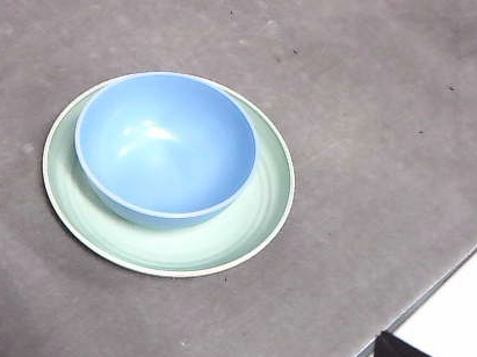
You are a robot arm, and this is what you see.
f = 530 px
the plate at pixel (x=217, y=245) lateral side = Right.
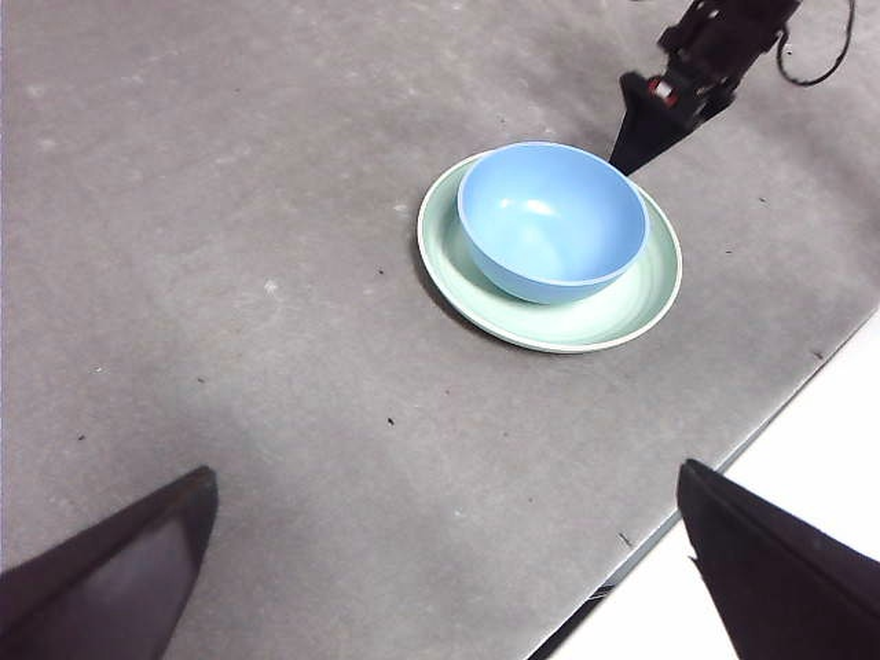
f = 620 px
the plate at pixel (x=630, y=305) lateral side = Right.
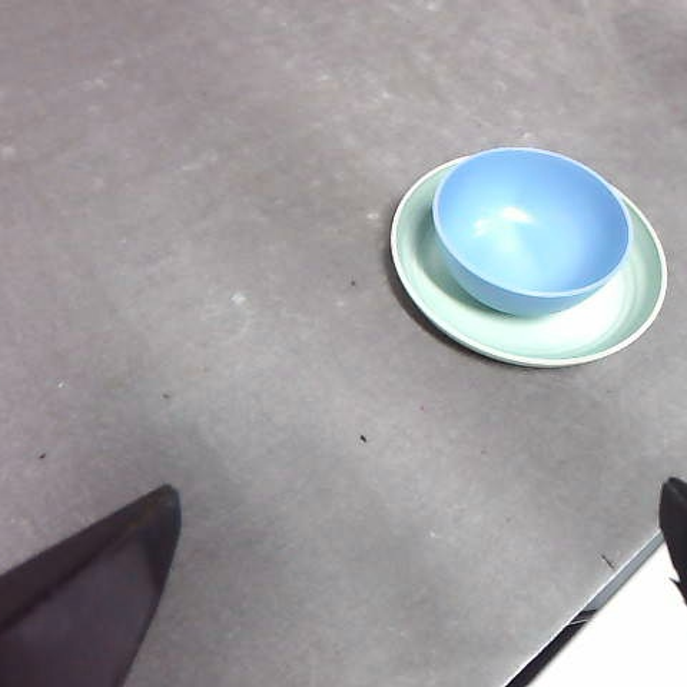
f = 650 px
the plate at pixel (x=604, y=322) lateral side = Right.
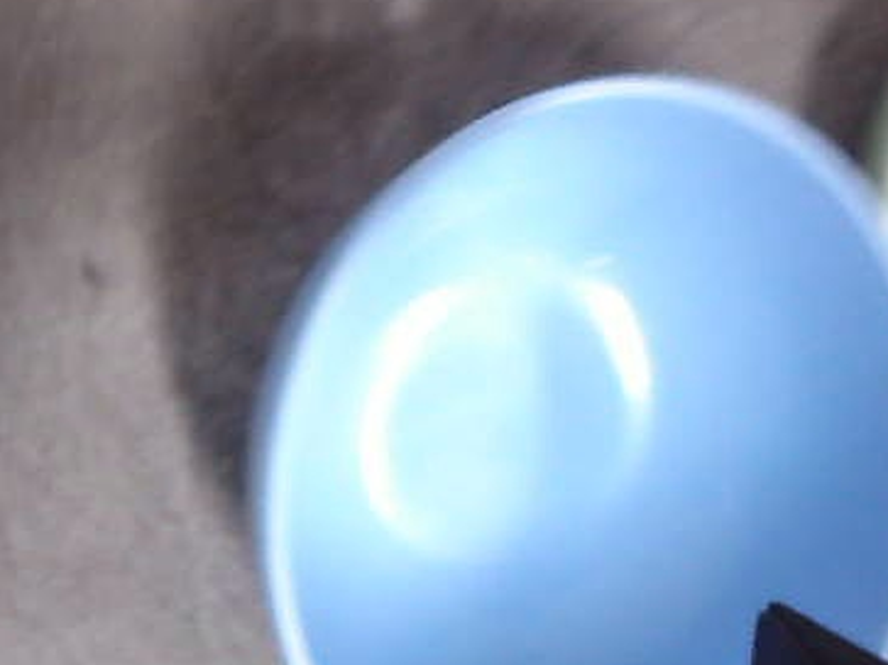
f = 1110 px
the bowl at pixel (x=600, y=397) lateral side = Right.
